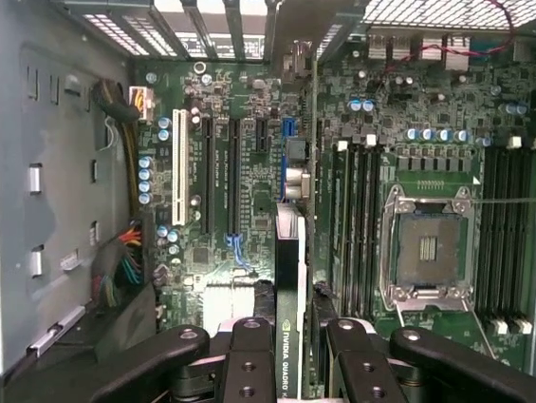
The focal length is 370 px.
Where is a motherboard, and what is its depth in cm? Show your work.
Location: (423, 146)
Edges: (141, 182), (533, 214)
Size in the image = sqrt((533 - 141)**2 + (214 - 182)**2) = 393 px
Physical size ~ 31.5 cm
Distance = focal length * physical size / size in the image = 370 * 31.5 / 393 = 29.7 cm
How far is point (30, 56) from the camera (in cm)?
16.2
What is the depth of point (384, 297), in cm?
30.2
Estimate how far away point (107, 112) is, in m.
0.225
